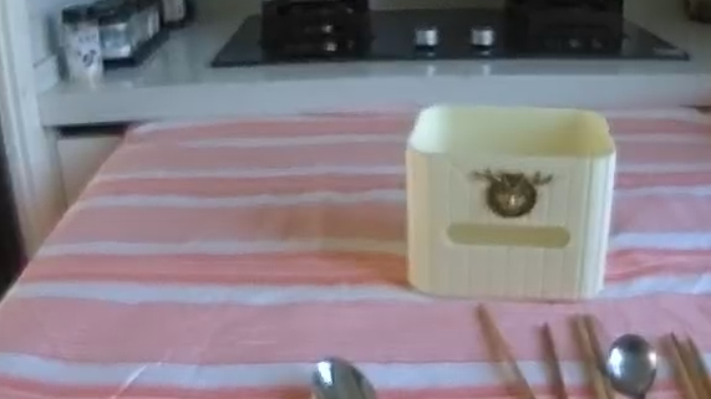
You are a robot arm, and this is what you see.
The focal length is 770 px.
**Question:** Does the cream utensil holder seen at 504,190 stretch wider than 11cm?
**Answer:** yes

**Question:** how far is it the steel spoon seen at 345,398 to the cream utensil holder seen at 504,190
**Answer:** 20.1cm

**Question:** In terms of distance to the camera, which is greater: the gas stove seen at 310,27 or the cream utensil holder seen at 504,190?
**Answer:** the gas stove

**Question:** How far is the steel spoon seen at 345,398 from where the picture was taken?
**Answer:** 47.0cm

